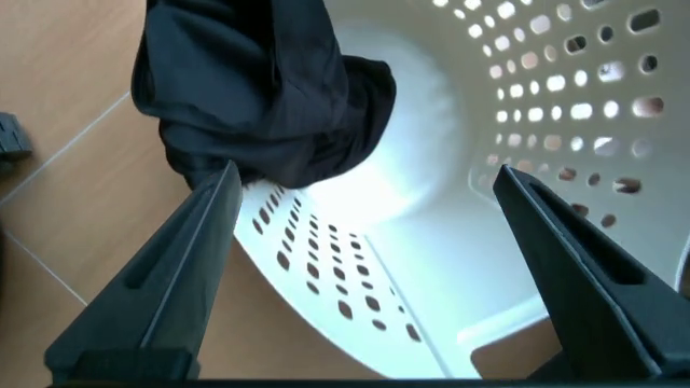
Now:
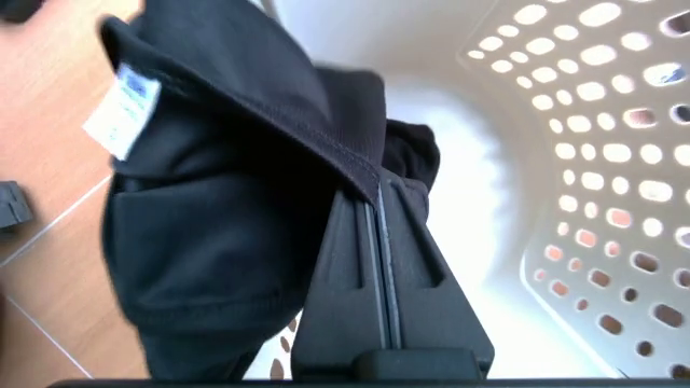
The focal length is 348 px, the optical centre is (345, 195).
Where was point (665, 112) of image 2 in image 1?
[553, 16]
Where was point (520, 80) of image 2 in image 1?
[456, 14]
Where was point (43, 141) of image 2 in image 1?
[39, 84]
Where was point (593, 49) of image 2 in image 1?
out of view
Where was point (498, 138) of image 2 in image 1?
[445, 73]
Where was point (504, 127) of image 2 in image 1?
[448, 62]
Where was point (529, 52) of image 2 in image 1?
out of view
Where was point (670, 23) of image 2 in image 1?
out of view
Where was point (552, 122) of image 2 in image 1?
[483, 49]
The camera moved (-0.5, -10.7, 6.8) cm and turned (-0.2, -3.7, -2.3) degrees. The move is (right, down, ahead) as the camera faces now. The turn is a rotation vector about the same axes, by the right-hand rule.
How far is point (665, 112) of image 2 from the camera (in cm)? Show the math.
Match in image 1: (553, 16)
Lens distortion: small
Corrected for the turn = (553, 16) rotated by (0.2, 3.7, 2.3) degrees = (593, 16)
Disparity in y = 16 − 112 = -96 px
Pixels from centre = 16 − 195 = -179 px
Depth = (focal length × move down − pixels from centre × move ahead) ÷ disparity = (348 × (-10.7) − (-179) × 6.8) ÷ (-96) = (-3723.6 − (-1217.2)) ÷ (-96) = -2506.4 ÷ (-96) = 26.1 cm
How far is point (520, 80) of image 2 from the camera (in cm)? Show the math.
Match in image 1: (456, 14)
Lens distortion: small
Corrected for the turn = (456, 14) rotated by (0.2, 3.7, 2.3) degrees = (489, 13)
Disparity in y = 13 − 80 = -67 px
Pixels from centre = 13 − 195 = -182 px
Depth = (focal length × move down − pixels from centre × move ahead) ÷ disparity = (348 × (-10.7) − (-182) × 6.8) ÷ (-67) = (-3723.6 − (-1237.6)) ÷ (-67) = -2486 ÷ (-67) = 37.1 cm
